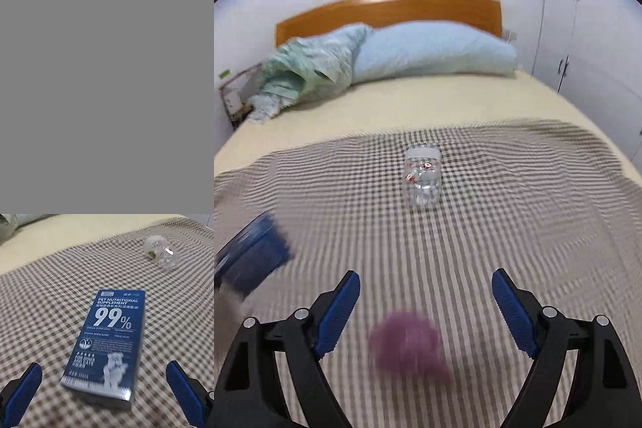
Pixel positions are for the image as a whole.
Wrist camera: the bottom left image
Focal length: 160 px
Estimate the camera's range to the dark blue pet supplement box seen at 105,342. The distance between the lens and the dark blue pet supplement box seen at 105,342 is 138 mm.
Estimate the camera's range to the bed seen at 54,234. The distance between the lens and the bed seen at 54,234 is 497 mm.
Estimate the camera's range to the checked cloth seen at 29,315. The distance between the lens and the checked cloth seen at 29,315 is 236 mm.
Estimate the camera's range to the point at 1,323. The distance between the lens and the point at 1,323 is 222 mm.
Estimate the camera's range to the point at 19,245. The distance between the lens and the point at 19,245 is 450 mm.
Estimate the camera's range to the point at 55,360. The distance between the lens and the point at 55,360 is 188 mm.
